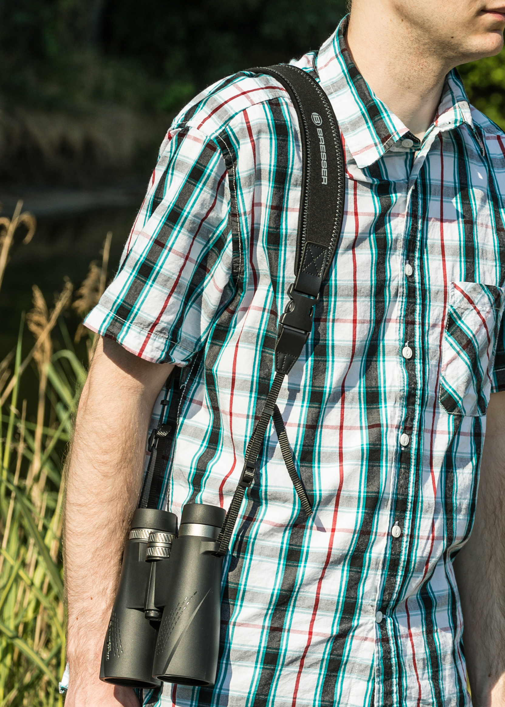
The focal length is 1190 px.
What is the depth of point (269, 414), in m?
1.12
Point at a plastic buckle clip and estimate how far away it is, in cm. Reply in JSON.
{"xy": [299, 310], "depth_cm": 111.3}
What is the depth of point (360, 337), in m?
1.16
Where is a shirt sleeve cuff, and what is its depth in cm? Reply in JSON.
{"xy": [137, 338], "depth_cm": 111.3}
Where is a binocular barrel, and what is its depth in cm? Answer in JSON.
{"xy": [135, 603], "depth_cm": 111.8}
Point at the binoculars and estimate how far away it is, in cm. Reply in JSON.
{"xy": [168, 601], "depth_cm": 110.3}
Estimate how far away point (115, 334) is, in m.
1.12
